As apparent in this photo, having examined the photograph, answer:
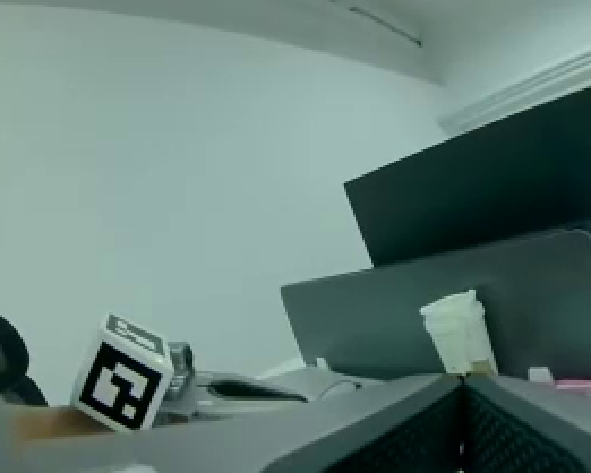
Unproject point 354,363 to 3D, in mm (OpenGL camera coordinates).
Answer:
(118, -291, -780)

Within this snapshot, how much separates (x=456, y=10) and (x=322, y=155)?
2.390 metres

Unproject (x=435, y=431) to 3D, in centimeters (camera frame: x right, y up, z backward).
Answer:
(3.5, -5.7, -8.7)

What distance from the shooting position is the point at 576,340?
0.340m

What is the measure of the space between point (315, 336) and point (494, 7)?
11.396 ft

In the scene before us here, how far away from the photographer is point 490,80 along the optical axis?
2.731m

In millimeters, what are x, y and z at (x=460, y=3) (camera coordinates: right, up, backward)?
(1478, 2463, -2818)

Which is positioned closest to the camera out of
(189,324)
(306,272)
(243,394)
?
(243,394)

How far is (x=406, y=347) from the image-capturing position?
0.625m

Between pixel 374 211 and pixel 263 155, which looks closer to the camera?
pixel 374 211

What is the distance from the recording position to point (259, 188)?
81.90 inches

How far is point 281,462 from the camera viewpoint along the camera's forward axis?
0.069m

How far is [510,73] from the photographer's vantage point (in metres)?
2.528

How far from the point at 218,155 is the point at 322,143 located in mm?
724

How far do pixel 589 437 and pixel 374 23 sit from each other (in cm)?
380.8

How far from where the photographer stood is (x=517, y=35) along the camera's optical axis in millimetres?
2389

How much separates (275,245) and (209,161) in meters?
0.575

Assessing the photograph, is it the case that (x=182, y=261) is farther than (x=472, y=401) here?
Yes

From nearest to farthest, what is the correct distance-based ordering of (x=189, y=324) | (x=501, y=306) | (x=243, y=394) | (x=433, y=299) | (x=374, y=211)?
(x=243, y=394)
(x=501, y=306)
(x=433, y=299)
(x=374, y=211)
(x=189, y=324)

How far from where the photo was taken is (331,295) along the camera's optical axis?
78.9cm

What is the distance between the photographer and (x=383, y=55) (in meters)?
3.014

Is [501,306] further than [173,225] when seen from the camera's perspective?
No

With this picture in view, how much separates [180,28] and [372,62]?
165.9cm
